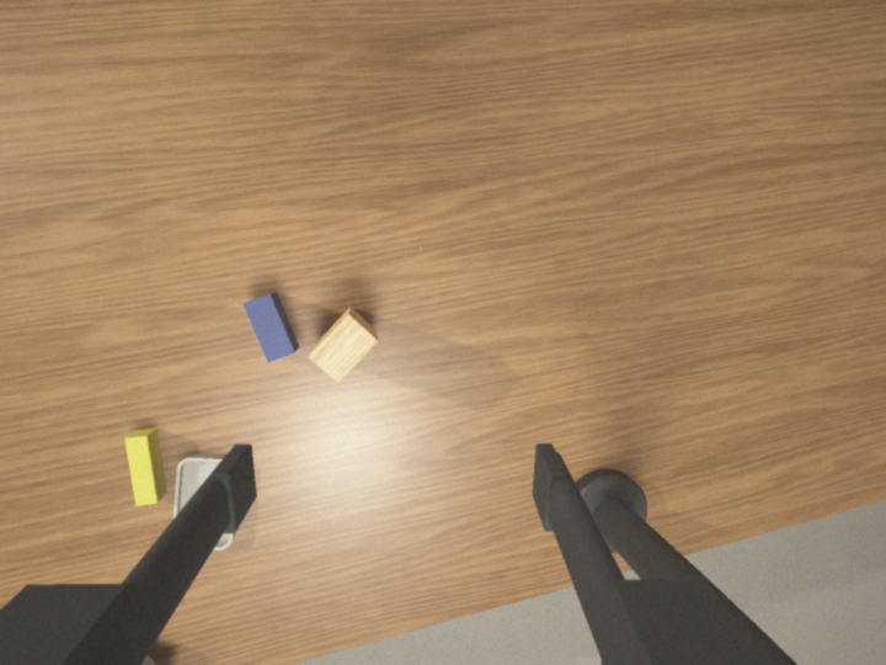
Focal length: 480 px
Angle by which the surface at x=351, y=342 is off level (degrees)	0
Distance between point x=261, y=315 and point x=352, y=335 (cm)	9.2
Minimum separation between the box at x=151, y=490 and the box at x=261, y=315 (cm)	12.4
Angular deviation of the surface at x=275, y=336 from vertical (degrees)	90
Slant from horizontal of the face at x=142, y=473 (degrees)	0
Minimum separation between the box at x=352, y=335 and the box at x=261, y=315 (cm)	1.6
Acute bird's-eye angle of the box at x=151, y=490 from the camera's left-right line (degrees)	86
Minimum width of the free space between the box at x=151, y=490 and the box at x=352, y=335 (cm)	16.4
